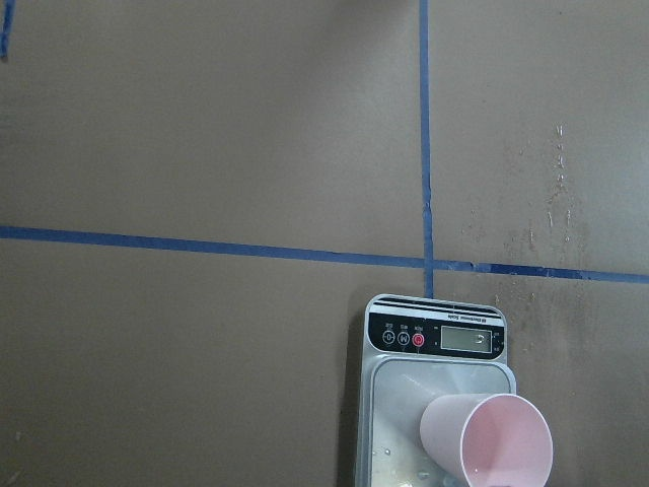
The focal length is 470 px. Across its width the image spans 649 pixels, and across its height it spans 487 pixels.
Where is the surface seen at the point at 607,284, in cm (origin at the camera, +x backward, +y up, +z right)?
(-53.1, -4.3, 31.9)

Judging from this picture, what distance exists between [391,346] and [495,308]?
11.8 centimetres

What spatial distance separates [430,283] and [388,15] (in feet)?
0.958

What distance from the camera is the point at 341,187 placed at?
0.463 meters

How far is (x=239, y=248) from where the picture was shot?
1.399 ft

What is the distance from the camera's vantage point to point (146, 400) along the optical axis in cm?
38.6

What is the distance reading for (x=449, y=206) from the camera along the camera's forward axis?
1.617 ft

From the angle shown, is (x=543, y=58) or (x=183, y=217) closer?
(x=183, y=217)

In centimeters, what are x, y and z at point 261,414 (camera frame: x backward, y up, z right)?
(-40.8, -14.5, -5.5)

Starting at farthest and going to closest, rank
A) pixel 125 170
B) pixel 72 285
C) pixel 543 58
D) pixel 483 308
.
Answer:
pixel 543 58 → pixel 483 308 → pixel 125 170 → pixel 72 285

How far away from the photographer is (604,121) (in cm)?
57.0

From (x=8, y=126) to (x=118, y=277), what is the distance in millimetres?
155

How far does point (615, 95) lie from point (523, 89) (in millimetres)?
135

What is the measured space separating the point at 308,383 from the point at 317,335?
0.140 feet

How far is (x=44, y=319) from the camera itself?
37.6cm

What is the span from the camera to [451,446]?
0.344m

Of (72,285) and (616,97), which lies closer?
(72,285)

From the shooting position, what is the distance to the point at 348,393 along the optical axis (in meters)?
0.431

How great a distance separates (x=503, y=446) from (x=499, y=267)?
185 mm

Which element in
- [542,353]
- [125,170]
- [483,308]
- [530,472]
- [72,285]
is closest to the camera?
[530,472]

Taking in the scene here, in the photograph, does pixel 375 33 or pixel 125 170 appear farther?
pixel 375 33

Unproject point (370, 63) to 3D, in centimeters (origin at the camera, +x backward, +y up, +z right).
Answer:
(-49.5, 19.2, 4.8)

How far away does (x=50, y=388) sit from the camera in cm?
36.9
